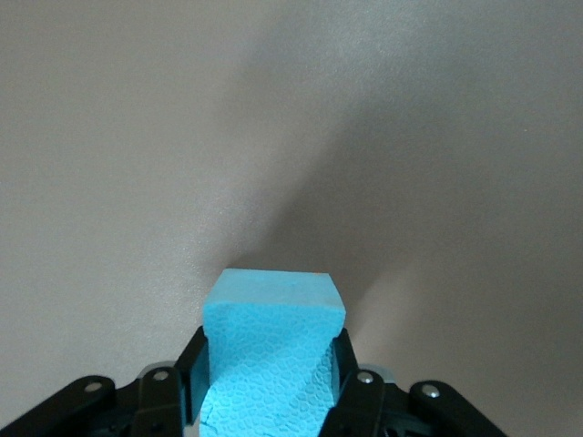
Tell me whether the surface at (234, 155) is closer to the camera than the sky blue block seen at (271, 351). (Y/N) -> N
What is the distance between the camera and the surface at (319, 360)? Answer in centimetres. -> 14.7 centimetres
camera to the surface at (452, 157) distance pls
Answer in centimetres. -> 19.0 centimetres
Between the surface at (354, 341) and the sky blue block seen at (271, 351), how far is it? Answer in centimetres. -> 6.4 centimetres
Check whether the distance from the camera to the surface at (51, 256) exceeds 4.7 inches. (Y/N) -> Y
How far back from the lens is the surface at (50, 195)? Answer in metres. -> 0.185 metres
